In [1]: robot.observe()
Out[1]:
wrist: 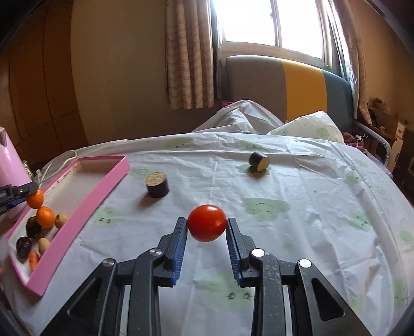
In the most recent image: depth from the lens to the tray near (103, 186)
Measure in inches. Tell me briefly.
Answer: Close to 8.9 in.
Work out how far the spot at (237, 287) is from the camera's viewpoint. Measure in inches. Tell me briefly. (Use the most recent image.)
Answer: 4.9 in from the camera.
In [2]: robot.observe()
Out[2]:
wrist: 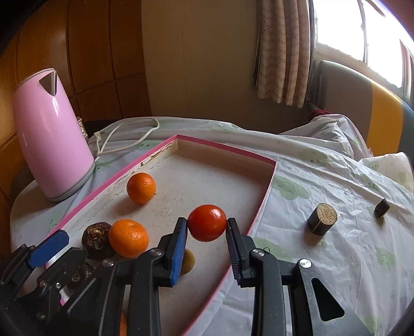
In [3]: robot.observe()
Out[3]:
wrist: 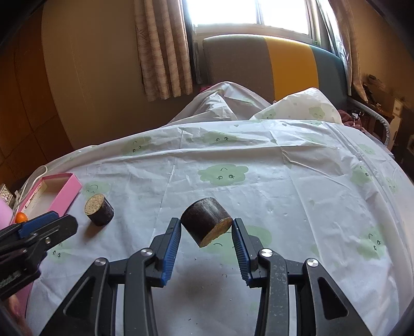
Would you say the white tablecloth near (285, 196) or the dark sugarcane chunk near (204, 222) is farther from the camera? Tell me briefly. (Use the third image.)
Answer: The white tablecloth is further.
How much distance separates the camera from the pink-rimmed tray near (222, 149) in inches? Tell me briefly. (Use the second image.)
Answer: The depth is 9.9 in.
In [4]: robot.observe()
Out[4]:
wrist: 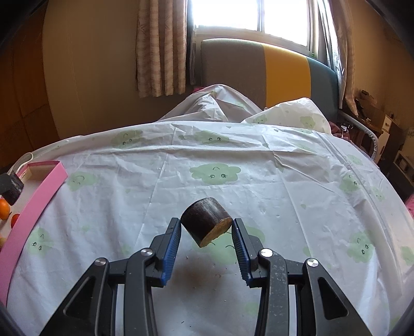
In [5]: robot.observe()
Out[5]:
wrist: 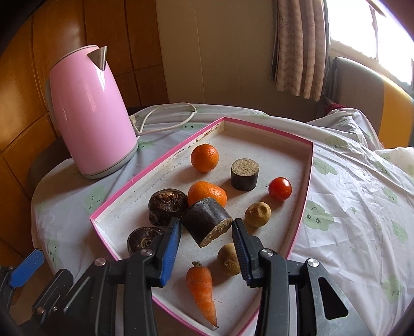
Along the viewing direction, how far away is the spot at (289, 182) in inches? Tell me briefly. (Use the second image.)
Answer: Depth: 9.1 in.
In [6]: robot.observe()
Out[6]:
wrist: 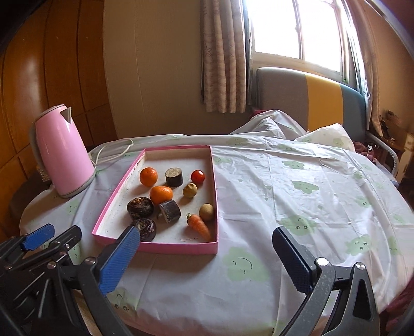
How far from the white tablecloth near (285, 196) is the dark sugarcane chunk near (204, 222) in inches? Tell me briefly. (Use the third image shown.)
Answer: Best guess: 4.6 in.
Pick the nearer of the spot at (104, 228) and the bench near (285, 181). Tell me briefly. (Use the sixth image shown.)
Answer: Closer: the spot at (104, 228)
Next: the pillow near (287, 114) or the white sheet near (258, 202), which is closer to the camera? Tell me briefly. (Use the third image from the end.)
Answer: Going with the white sheet.
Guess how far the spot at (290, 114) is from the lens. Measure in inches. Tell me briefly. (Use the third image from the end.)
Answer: It's 18.1 in away.
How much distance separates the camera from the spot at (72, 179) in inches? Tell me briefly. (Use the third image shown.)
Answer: Estimated at 7.8 in.
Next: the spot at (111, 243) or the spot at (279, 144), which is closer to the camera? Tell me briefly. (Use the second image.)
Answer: I'd say the spot at (111, 243).
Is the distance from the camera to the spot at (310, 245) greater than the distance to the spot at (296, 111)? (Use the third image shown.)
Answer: no
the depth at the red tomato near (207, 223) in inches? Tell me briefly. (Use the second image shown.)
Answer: About 4.4 in.
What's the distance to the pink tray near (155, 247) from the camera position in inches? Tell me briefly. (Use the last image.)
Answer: 7.4 in.
